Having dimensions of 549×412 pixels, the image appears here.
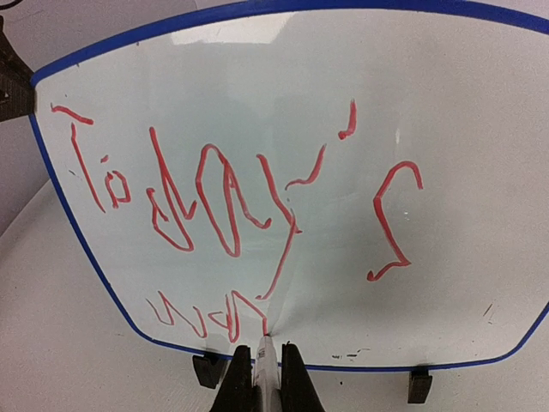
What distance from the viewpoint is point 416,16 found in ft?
0.233

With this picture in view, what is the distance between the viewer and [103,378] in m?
0.217

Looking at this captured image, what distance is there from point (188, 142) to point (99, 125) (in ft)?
0.150

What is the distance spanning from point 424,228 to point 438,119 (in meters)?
0.047

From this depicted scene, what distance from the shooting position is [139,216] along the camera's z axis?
0.139 meters

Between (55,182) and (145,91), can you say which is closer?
(145,91)

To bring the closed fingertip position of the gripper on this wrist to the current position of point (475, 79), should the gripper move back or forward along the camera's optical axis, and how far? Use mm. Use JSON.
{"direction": "back", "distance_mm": 17}

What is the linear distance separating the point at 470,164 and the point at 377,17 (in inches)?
2.49

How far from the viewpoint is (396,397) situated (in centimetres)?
17.5

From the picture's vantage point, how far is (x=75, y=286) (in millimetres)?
286

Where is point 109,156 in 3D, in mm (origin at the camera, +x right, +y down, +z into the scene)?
(-74, -24, 123)

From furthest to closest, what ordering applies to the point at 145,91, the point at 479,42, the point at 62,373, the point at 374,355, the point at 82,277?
the point at 82,277 → the point at 62,373 → the point at 374,355 → the point at 145,91 → the point at 479,42

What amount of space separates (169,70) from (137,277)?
0.125 metres

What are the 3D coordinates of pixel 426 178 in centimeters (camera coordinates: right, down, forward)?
(6.0, -1.2, 10.1)

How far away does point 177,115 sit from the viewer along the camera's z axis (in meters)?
0.106

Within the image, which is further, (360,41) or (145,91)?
(145,91)

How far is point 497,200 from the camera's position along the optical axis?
98 mm

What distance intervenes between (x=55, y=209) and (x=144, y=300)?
0.319 meters

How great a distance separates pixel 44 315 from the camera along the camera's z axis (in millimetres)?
268

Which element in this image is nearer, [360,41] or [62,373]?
[360,41]

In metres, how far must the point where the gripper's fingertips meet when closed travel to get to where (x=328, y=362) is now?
0.110

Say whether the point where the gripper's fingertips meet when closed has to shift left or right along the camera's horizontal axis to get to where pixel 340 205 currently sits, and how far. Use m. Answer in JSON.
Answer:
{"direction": "right", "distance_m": 0.026}

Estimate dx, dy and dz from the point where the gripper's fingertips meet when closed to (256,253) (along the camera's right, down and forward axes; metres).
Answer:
(-0.008, -0.030, 0.043)

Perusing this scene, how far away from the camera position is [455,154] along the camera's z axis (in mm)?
93

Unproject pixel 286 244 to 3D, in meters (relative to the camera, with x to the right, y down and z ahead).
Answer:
(0.008, 0.015, 0.131)

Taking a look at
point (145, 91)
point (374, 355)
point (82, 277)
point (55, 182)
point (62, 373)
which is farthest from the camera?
point (82, 277)

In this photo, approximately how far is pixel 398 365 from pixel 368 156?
15.5 centimetres
